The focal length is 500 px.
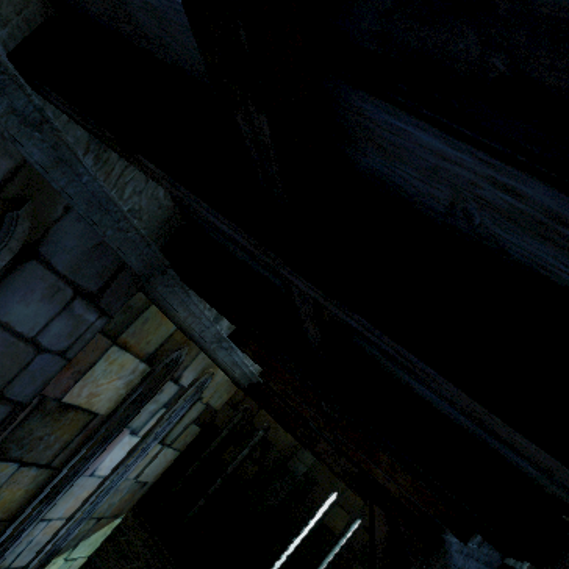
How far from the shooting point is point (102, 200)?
115 inches

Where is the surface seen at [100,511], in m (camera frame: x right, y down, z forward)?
(-2.25, 2.77, 5.78)

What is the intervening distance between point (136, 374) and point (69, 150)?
259cm

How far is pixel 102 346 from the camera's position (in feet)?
12.9

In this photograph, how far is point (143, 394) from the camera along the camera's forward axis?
493cm

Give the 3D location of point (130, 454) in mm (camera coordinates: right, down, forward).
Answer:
(-1745, 1909, 5395)

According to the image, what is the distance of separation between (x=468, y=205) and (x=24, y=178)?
7.41ft

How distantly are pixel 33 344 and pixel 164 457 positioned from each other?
144 inches

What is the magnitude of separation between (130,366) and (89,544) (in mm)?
3328

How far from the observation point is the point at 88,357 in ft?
12.7

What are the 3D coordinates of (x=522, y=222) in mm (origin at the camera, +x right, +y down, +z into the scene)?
(492, -125, 1096)

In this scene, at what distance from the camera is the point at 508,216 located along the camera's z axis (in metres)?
1.11

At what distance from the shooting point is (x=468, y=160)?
106 cm

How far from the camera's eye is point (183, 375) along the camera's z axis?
17.7 ft

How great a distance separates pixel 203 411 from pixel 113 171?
14.5 feet

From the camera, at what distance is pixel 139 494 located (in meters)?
6.50

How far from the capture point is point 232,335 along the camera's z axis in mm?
5250

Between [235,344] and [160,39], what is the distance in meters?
3.93
